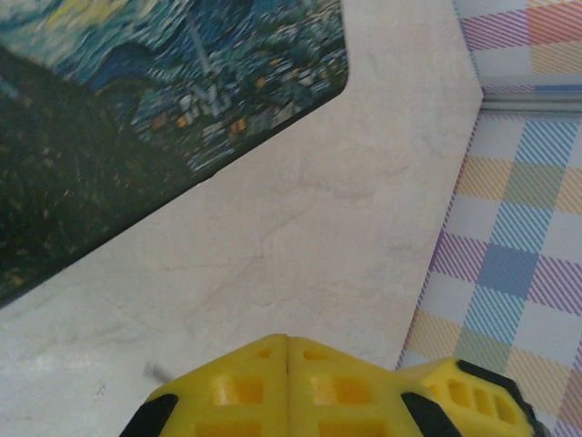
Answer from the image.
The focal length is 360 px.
The distance of the surface at [215, 293] from the surface at [175, 66] is about 200 mm.
Going straight from the surface at [321, 340] to the surface at [291, 16] covers 374 mm.
The estimated depth of the surface at [175, 66] from the camera is 139 mm.
The surface at [488, 188] lies at a distance from the surface at [483, 191] of about 13 mm.
The depth at the surface at [483, 191] is 750 mm.
The surface at [319, 134] sits 354 mm from the camera.
Out of the surface at [291, 16] and the surface at [215, 293], closest to the camera is the surface at [291, 16].
